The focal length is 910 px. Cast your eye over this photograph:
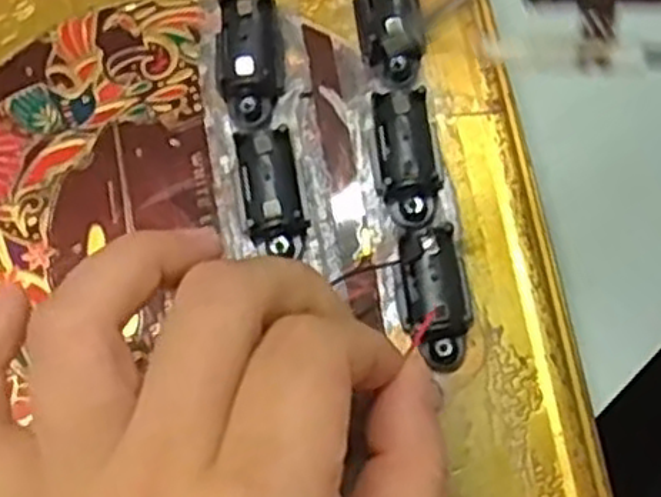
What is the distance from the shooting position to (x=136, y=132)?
25.0cm

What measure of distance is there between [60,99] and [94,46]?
0.059 ft

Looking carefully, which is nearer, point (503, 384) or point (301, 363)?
point (301, 363)

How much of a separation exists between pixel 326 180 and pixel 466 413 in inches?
2.80

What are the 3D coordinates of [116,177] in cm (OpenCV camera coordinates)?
(-5.7, -1.9, 24.7)

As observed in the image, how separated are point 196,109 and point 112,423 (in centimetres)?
11.1

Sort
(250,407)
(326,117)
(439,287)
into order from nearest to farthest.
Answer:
1. (250,407)
2. (439,287)
3. (326,117)

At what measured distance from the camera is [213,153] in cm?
24.7

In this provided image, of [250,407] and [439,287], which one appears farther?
[439,287]

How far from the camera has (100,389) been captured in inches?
6.44

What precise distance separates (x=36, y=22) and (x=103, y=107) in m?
0.033

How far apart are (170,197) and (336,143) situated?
47 millimetres

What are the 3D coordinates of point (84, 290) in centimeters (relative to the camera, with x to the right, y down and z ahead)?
(-4.5, 0.8, 16.8)

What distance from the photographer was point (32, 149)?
25.0 cm

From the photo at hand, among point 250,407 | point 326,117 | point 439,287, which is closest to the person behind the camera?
point 250,407

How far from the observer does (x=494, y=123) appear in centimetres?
24.6

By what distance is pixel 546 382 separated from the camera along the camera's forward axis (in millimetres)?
229

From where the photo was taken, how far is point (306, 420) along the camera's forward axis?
160 millimetres

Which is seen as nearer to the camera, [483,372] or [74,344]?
[74,344]

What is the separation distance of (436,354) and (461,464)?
0.028 meters

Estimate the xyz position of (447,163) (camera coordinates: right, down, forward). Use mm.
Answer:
(31, -23, 242)

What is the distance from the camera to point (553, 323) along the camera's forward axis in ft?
0.768

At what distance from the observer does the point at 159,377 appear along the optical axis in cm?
16.6
